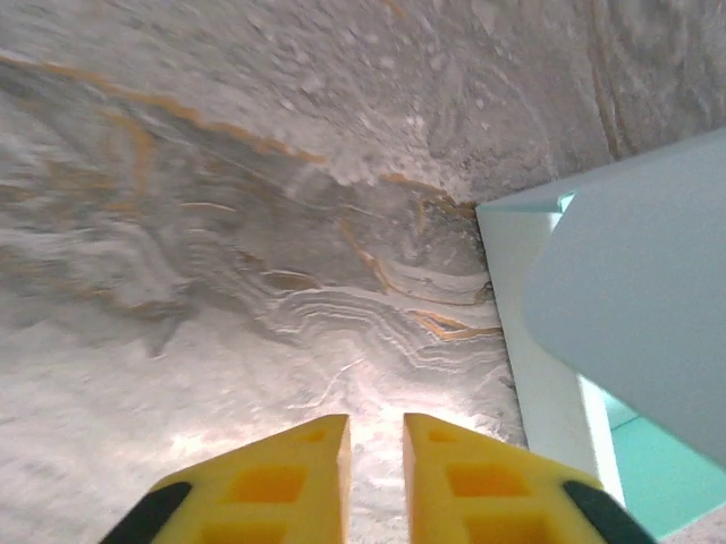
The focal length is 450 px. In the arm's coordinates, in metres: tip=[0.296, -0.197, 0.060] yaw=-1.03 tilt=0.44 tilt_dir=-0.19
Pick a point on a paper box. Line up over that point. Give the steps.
Paper box: at (619, 328)
Going straight down, the gripper lands at: (329, 367)
Gap right in the picture ≈ 0.027 m
Gap up in the picture ≈ 0.030 m
Picture right, in the arm's axes = (cos(yaw), sin(yaw)) = (cos(-1.03), sin(-1.03)) = (0.515, -0.857)
Picture up, in the arm's axes = (-sin(yaw), cos(yaw)) = (0.857, 0.515)
Move = gap right × picture right + gap up × picture up = 0.027 × (0.515, -0.857) + 0.030 × (0.857, 0.515) = (0.040, -0.008) m
Target = tip + move = (0.296, -0.197) + (0.040, -0.008) = (0.336, -0.205) m
Length of the move = √(0.040² + (-0.008)²) = 0.041 m
Already lined up (within 0.02 m)? 0.041 ≥ 0.02, so no
